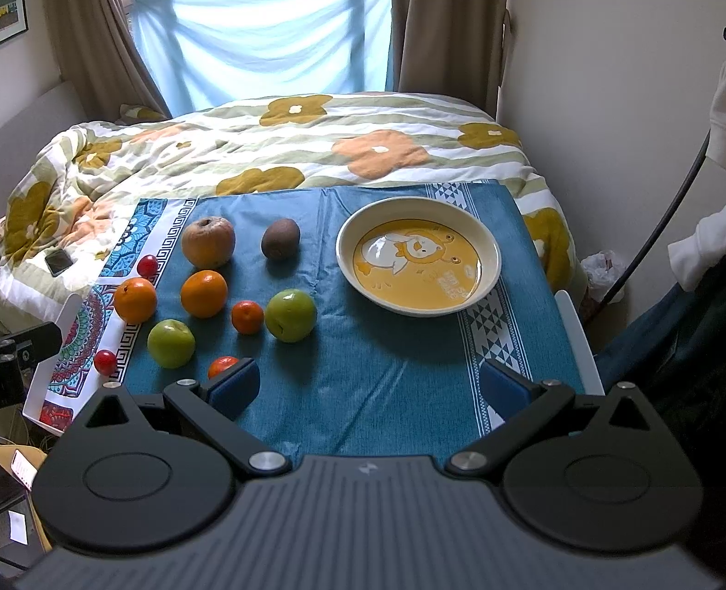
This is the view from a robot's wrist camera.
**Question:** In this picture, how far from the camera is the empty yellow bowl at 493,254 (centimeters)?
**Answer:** approximately 39.2 cm

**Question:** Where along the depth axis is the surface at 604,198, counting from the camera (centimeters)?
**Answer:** approximately 78.2 cm

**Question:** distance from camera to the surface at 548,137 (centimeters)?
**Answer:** approximately 100.6 cm

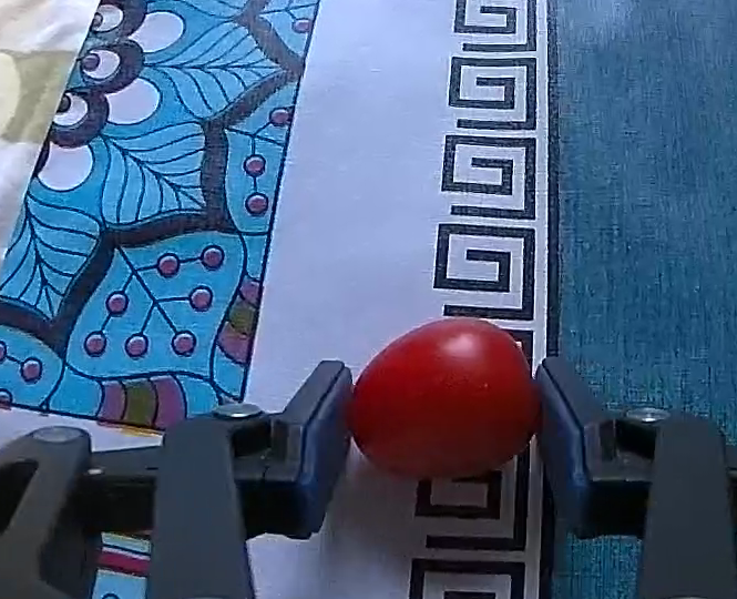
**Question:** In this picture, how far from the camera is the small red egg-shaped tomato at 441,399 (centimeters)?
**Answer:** approximately 13.9 cm

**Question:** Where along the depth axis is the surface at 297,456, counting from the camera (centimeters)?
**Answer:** approximately 11.2 cm

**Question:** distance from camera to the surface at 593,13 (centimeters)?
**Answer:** approximately 20.8 cm

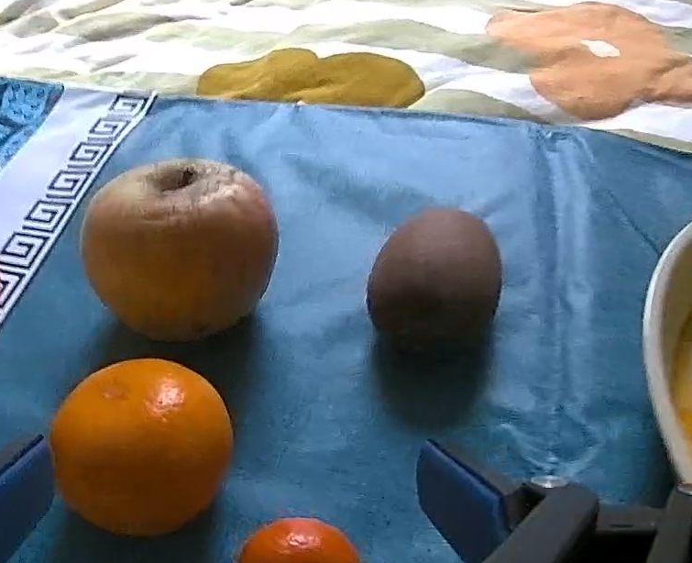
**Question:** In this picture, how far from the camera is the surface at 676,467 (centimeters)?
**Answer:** approximately 18.0 cm

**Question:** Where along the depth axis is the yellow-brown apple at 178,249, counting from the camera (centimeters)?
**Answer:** approximately 22.3 cm

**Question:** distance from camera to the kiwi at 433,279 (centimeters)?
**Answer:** approximately 23.7 cm

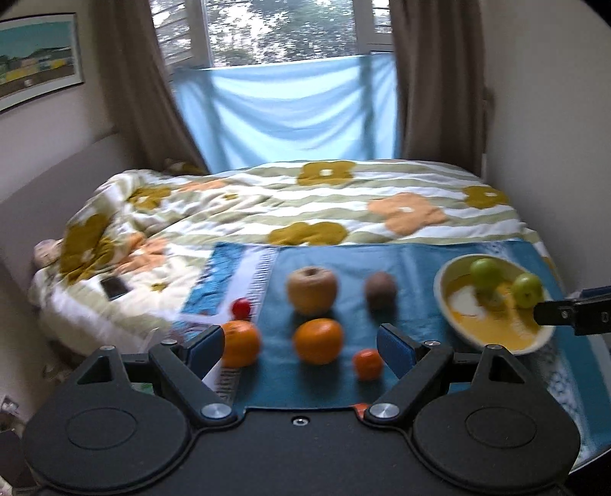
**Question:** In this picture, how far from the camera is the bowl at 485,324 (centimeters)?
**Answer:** approximately 32.7 cm

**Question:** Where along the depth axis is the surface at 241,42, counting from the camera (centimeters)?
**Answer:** approximately 121.7 cm

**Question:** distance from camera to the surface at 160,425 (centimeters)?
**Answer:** approximately 5.1 cm

